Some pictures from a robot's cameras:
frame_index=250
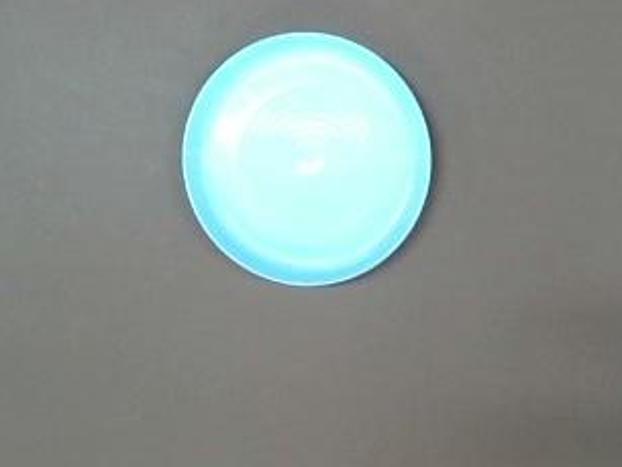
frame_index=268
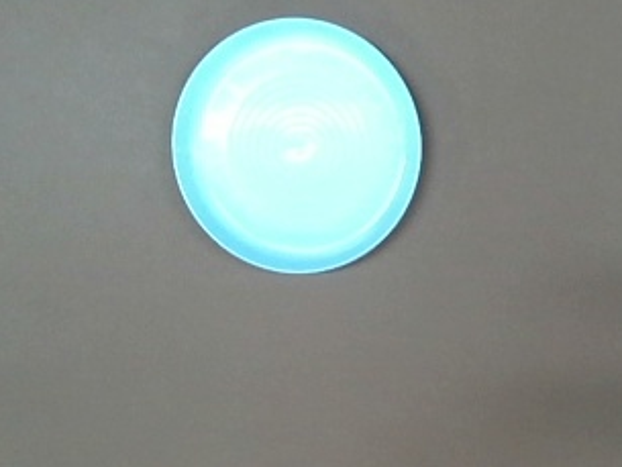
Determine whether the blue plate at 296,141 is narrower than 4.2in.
Nope.
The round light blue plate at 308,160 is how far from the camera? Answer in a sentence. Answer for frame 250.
It's 23.4in away.
